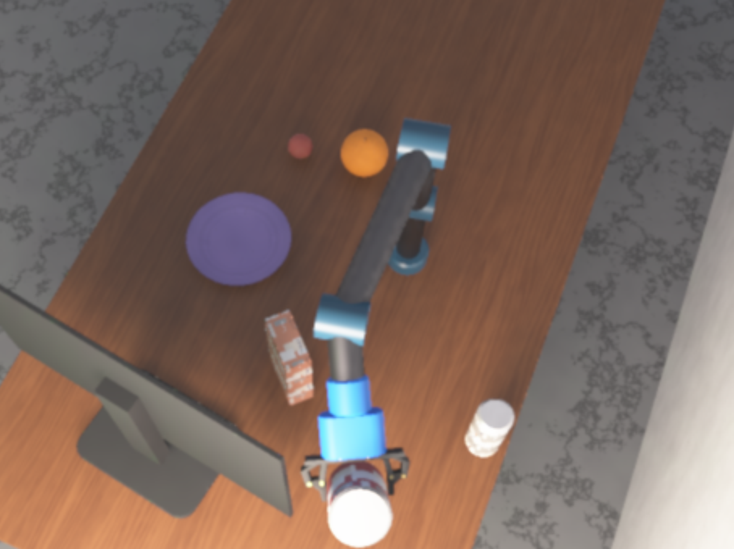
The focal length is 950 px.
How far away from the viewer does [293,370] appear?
1375 mm

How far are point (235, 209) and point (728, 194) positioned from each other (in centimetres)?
123.4

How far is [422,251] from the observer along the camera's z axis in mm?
1601

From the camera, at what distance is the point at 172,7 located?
263.2 cm

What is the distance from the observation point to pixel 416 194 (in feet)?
3.781

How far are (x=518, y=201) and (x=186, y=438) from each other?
0.745 m

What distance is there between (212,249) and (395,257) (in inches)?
12.40

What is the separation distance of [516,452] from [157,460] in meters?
0.951

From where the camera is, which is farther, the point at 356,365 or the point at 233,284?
the point at 233,284

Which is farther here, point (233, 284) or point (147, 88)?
point (147, 88)

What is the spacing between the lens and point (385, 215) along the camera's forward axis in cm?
113.5

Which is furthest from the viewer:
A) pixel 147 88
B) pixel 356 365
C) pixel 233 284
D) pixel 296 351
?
pixel 147 88

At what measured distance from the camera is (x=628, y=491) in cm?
208.1

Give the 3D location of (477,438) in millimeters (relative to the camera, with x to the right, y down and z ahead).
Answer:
(165, 246, 1419)

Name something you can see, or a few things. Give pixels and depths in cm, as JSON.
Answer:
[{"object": "can", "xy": [358, 504], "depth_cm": 109.6}, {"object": "monitor", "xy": [138, 415], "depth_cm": 124.6}, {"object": "box", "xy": [290, 357], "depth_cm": 136.8}]

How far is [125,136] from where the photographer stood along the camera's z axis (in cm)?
244.0

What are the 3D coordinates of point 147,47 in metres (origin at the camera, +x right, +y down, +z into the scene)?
(-0.597, -0.618, 2.568)

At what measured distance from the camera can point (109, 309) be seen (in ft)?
5.154
